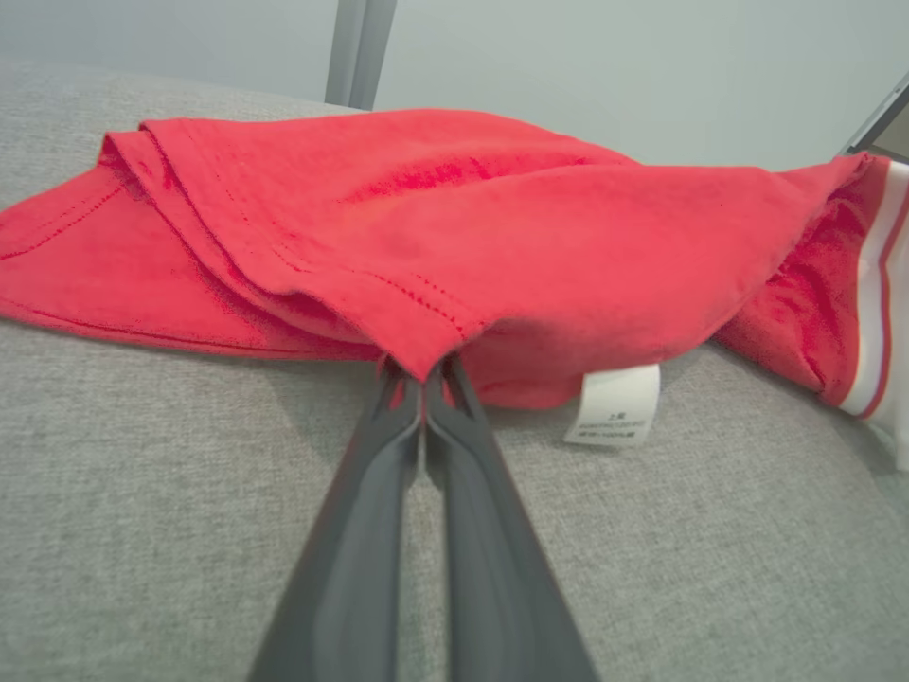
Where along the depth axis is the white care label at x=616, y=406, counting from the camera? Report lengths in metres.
Roughly 0.139 metres.
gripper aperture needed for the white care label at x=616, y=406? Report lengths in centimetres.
I'd put it at 2.4 centimetres.
